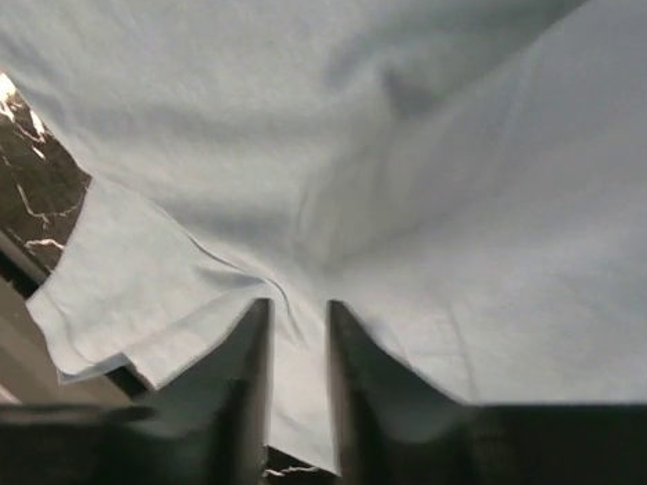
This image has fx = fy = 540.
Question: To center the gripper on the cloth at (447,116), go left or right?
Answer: Right

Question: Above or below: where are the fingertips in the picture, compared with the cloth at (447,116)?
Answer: Below

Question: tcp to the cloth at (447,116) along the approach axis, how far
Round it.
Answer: About 5 centimetres

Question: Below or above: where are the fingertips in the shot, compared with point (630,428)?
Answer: Above

